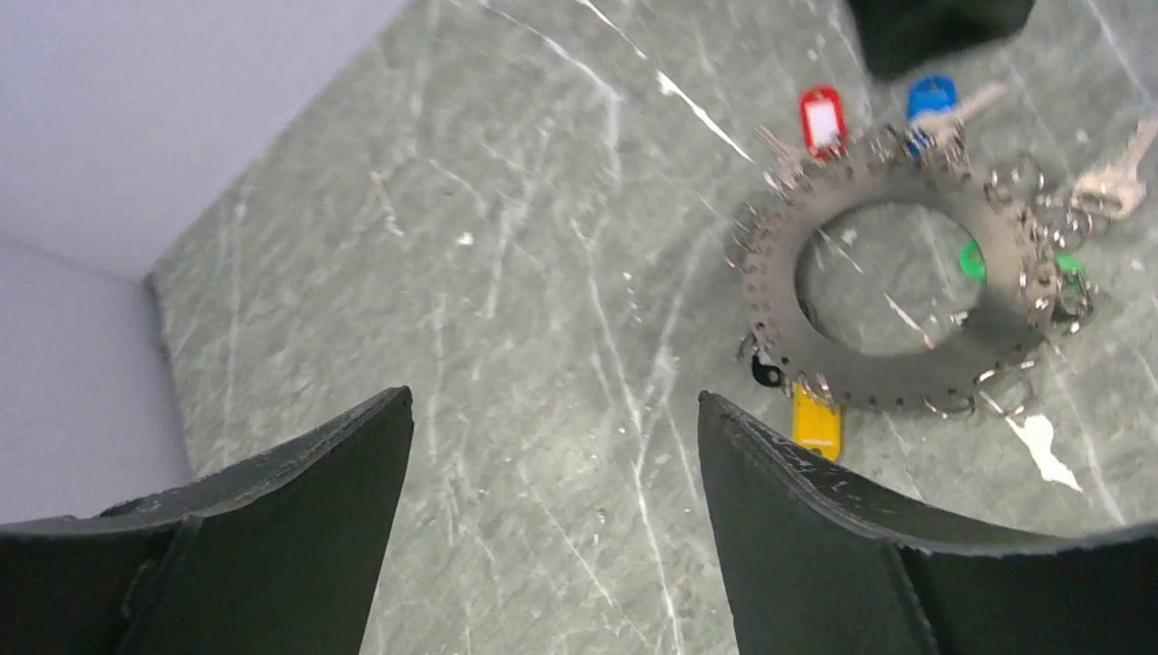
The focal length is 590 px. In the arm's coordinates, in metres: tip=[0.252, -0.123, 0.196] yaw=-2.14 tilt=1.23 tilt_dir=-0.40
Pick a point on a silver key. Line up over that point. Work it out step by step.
Silver key: pixel (1108, 194)
Where the gripper would land: (719, 464)
Gap right in the picture ≈ 0.188 m
Gap up in the picture ≈ 0.117 m
Picture right, in the arm's axes = (cos(yaw), sin(yaw)) = (cos(-2.14), sin(-2.14)) = (-0.539, -0.842)
Picture up, in the arm's axes = (-sin(yaw), cos(yaw)) = (0.842, -0.539)
Move = gap right * picture right + gap up * picture up = 0.188 * (-0.539, -0.842) + 0.117 * (0.842, -0.539) = (-0.003, -0.221) m
Target = tip + move = (0.252, -0.123) + (-0.003, -0.221) = (0.249, -0.344) m
Length of the move = sqrt((-0.003)^2 + (-0.221)^2) = 0.221 m
Already lined up (within 0.02 m)? 0.221 >= 0.02, so no
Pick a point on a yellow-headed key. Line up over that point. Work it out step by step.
Yellow-headed key: pixel (818, 426)
Where the gripper would land: (719, 464)
Gap right in the picture ≈ 0.051 m
Gap up in the picture ≈ 0.016 m
Picture right, in the arm's axes = (cos(yaw), sin(yaw)) = (cos(-2.14), sin(-2.14)) = (-0.539, -0.842)
Picture up, in the arm's axes = (-sin(yaw), cos(yaw)) = (0.842, -0.539)
Move = gap right * picture right + gap up * picture up = 0.051 * (-0.539, -0.842) + 0.016 * (0.842, -0.539) = (-0.014, -0.052) m
Target = tip + move = (0.252, -0.123) + (-0.014, -0.052) = (0.238, -0.175) m
Length of the move = sqrt((-0.014)^2 + (-0.052)^2) = 0.054 m
Already lined up (within 0.02 m)? 0.054 >= 0.02, so no
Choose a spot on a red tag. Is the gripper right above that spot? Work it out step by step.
Red tag: pixel (822, 115)
Where the gripper would land: (719, 464)
Gap right in the picture ≈ 0.072 m
Gap up in the picture ≈ 0.195 m
Picture right, in the arm's axes = (cos(yaw), sin(yaw)) = (cos(-2.14), sin(-2.14)) = (-0.539, -0.842)
Picture up, in the arm's axes = (-sin(yaw), cos(yaw)) = (0.842, -0.539)
Move = gap right * picture right + gap up * picture up = 0.072 * (-0.539, -0.842) + 0.195 * (0.842, -0.539) = (0.125, -0.166) m
Target = tip + move = (0.252, -0.123) + (0.125, -0.166) = (0.377, -0.289) m
Length of the move = sqrt(0.125^2 + (-0.166)^2) = 0.208 m
Lined up (within 0.02 m)? 0.208 >= 0.02, so no
